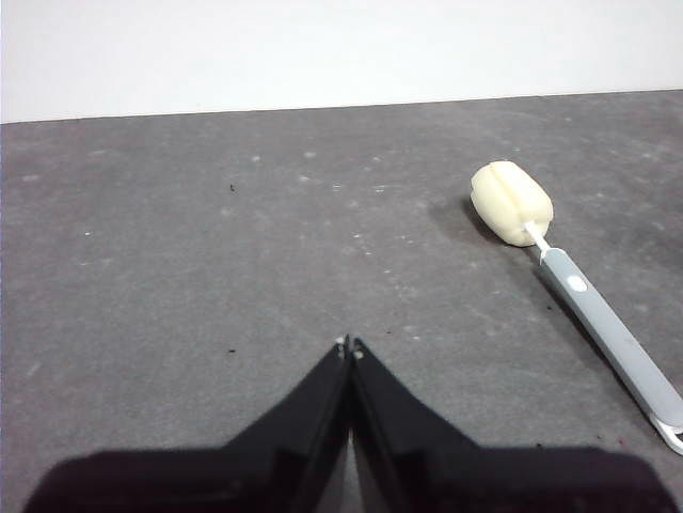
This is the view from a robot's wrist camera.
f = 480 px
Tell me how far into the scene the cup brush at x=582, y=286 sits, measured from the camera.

The depth is 331 millimetres.

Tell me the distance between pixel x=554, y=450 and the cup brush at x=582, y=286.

Just about 304 millimetres.

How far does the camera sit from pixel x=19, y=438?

248 millimetres, roughly.

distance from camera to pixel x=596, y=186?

Close to 517 millimetres.

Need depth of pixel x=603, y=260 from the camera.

The depth is 396 millimetres.

